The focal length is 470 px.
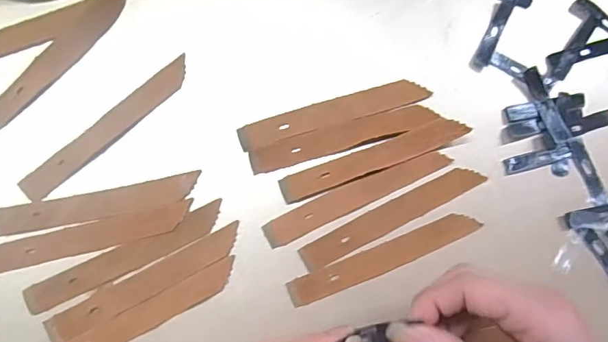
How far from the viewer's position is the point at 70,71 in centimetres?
30.0

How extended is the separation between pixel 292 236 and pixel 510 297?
132mm

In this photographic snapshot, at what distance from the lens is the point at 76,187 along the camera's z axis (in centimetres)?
29.0

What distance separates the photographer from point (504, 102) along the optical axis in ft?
1.004

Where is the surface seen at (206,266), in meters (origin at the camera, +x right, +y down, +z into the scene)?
(-0.060, 0.059, 0.287)

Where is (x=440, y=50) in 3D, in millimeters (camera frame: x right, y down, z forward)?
(91, -80, 310)

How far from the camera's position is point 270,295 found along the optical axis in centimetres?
28.7

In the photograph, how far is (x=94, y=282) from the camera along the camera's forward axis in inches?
11.24

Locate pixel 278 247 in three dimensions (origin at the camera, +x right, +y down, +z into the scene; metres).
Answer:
(-0.016, 0.047, 0.290)

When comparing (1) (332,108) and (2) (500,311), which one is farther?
(1) (332,108)

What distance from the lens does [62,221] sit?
0.286 meters

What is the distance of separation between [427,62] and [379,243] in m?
0.122

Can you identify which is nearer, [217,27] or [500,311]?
[500,311]

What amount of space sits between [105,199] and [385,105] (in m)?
0.184

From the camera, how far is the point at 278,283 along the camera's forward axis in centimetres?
28.8

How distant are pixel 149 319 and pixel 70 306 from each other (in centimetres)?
4.8

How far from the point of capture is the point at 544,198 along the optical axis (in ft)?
0.978

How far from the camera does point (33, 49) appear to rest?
0.978 ft

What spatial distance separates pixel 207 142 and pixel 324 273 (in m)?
0.111

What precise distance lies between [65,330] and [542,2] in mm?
369
